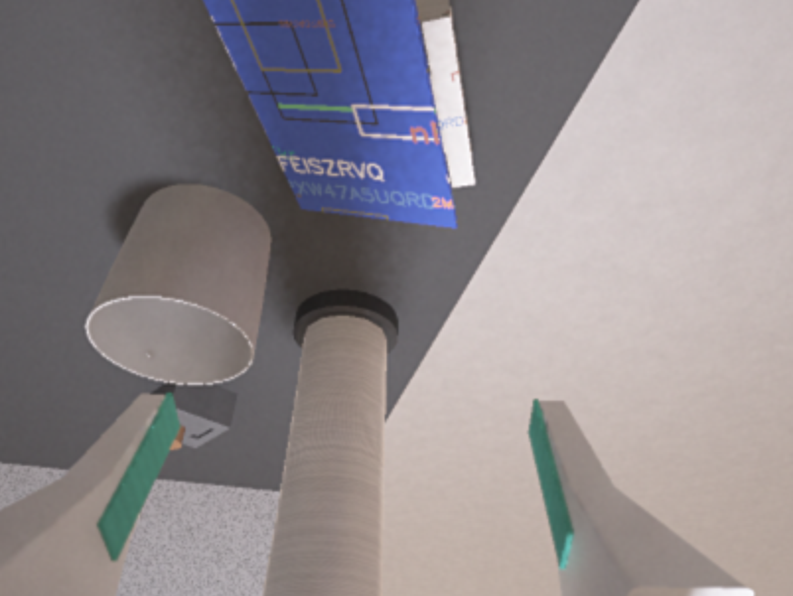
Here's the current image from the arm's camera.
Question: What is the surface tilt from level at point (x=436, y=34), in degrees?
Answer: 0°.

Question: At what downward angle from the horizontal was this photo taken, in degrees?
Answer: 38°.

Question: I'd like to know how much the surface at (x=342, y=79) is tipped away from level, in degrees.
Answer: 20°.

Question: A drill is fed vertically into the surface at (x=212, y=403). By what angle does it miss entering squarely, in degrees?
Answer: 90°.

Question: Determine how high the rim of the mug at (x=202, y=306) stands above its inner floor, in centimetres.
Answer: 9.2 cm.

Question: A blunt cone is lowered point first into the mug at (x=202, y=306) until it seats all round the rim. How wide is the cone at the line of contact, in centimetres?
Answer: 9.7 cm.

